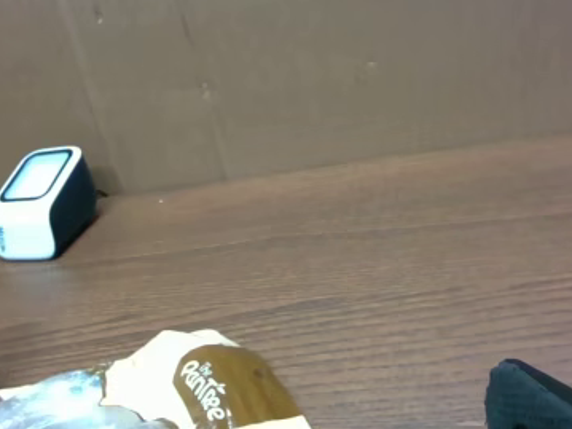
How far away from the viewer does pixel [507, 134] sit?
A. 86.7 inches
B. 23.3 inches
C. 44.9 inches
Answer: B. 23.3 inches
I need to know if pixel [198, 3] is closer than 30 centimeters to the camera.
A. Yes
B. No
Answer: B. No
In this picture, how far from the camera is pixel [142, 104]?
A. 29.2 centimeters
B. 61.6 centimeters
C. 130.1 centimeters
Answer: B. 61.6 centimeters
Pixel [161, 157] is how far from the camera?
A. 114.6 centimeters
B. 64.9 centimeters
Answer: B. 64.9 centimeters
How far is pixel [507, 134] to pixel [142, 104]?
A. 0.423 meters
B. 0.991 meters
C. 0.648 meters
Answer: A. 0.423 meters
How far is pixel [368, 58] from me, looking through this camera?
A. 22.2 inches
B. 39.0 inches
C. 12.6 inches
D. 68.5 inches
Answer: A. 22.2 inches
